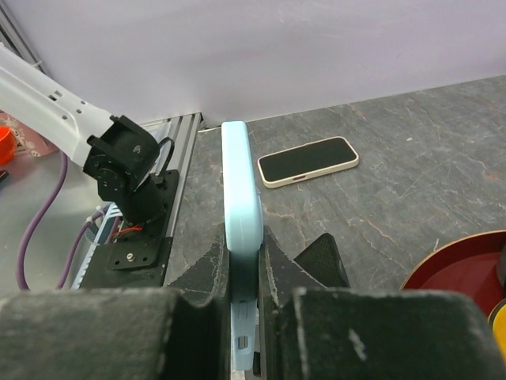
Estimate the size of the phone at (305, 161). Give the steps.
Real span ≈ 15.2 cm
Edge pixels: (260, 174), (353, 149)
Apparent span = √((353 - 260)² + (174 - 149)²) = 96 px
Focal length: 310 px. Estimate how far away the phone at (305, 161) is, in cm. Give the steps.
Distance from the camera = focal length · real span / apparent span = 310 · 15.2 / 96 = 49.1 cm
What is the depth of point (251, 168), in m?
0.123
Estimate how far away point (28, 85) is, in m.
0.339
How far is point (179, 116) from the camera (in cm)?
71.3
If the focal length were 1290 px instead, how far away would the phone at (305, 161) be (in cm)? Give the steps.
Distance from the camera = focal length · real span / apparent span = 1290 · 15.2 / 96 = 204.2 cm
